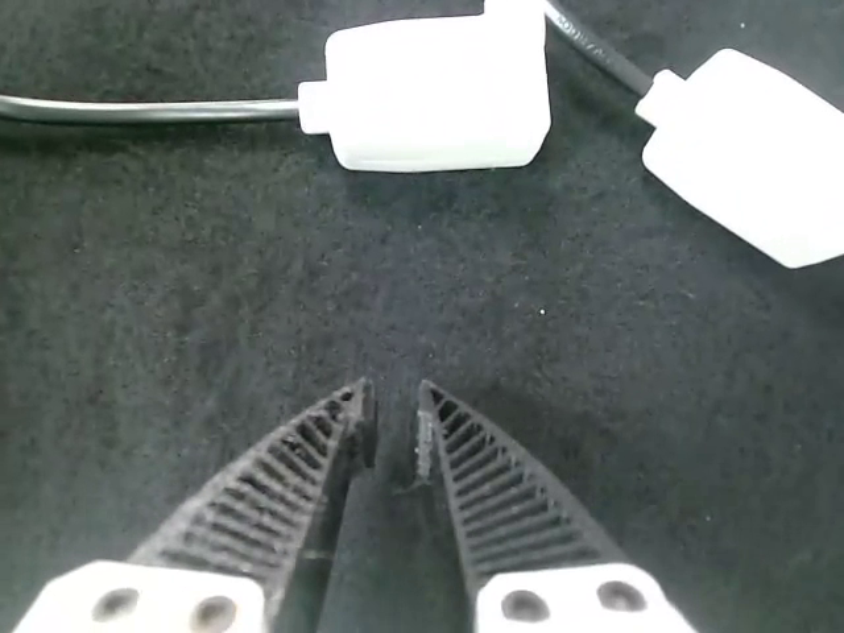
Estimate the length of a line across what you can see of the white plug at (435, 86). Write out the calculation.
True size ≈ 5.7 cm
Opposite edges: (298, 94), (546, 81)
Apparent size = √((546 − 298)² + (94 − 81)²) = 248 px
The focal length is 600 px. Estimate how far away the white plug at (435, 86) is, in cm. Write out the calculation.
Depth = focal length × true size / apparent size = 600 × 5.7 / 248 = 13.8 cm
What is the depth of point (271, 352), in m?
0.140
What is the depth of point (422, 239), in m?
0.143
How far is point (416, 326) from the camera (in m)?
0.141
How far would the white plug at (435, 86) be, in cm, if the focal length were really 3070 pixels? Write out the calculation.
Depth = focal length × true size / apparent size = 3070 × 5.7 / 248 = 70.6 cm
